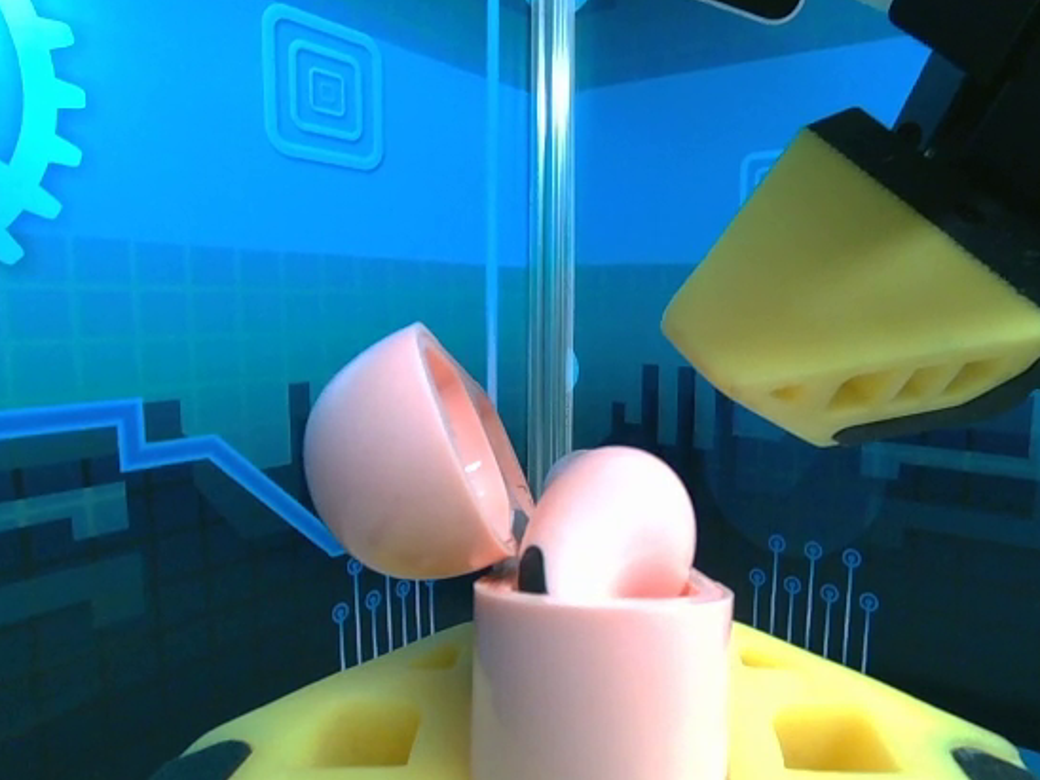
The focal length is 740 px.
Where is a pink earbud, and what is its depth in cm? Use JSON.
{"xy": [613, 520], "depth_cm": 6.1}
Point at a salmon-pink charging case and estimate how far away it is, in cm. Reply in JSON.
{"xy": [600, 672], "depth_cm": 5.1}
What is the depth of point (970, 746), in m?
0.06
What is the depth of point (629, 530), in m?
0.06
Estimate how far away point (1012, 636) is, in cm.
61.9
